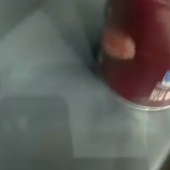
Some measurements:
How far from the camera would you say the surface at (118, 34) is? 0.139 metres
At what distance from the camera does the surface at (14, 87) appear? 0.176 metres
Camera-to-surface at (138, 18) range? 0.121 metres
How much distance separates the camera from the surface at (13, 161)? 0.156 metres
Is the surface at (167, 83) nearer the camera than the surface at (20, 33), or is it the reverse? The surface at (167, 83)
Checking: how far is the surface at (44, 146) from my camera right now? 0.159 metres
